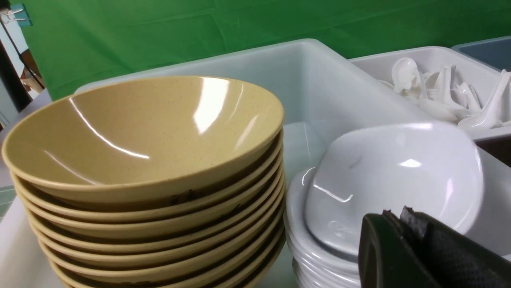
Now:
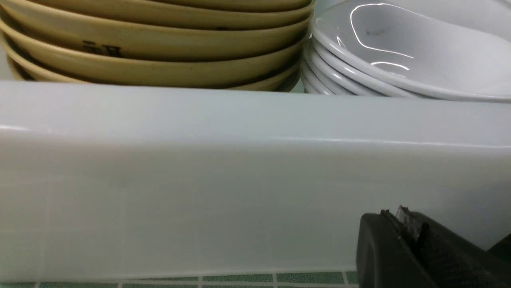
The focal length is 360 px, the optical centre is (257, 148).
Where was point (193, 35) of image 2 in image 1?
[196, 260]
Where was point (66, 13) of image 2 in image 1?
[107, 272]
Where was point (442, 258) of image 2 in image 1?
on the gripper
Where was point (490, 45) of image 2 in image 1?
[425, 176]
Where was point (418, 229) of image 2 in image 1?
on the gripper
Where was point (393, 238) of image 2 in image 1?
on the gripper
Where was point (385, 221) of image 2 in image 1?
on the gripper
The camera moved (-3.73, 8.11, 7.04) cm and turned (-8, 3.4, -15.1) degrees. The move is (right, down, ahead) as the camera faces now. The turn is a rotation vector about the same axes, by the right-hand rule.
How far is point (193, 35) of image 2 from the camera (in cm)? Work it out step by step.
Same point in image 1: (196, 260)
Lens distortion: small
Without the rotation = (196, 260) rotated by (8, -3.4, 15.1) degrees = (156, 187)
Disparity in y = 187 - 35 = 152 px
Pixels from centre = 187 - 148 = 39 px
Depth = (focal length · move down - pixels from centre · move ahead) / disparity = (360 · 8.11 - 39 · 7.04) / 152 = (2919.6 - 274.56) / 152 = 2645.04 / 152 = 17.4 cm
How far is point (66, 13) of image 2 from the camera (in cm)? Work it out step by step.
Same point in image 1: (107, 272)
Lens distortion: small
Without the rotation = (107, 272) rotated by (8, -3.4, 15.1) degrees = (66, 176)
Disparity in y = 176 - 13 = 163 px
Pixels from centre = 176 - 148 = 28 px
Depth = (focal length · move down - pixels from centre · move ahead) / disparity = (360 · 8.11 - 28 · 7.04) / 163 = (2919.6 - 197.12) / 163 = 2722.48 / 163 = 16.7 cm
